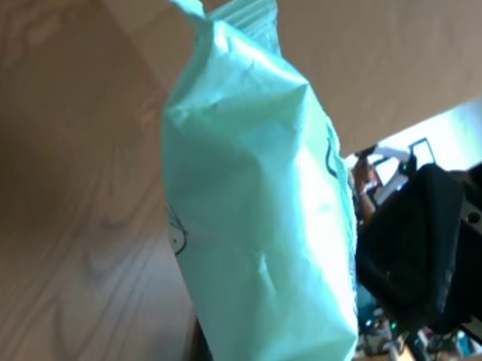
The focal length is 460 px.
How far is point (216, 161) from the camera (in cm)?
6.8
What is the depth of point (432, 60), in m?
0.81
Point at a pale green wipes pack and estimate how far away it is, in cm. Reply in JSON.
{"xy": [255, 174], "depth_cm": 6.5}
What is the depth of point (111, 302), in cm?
48.8
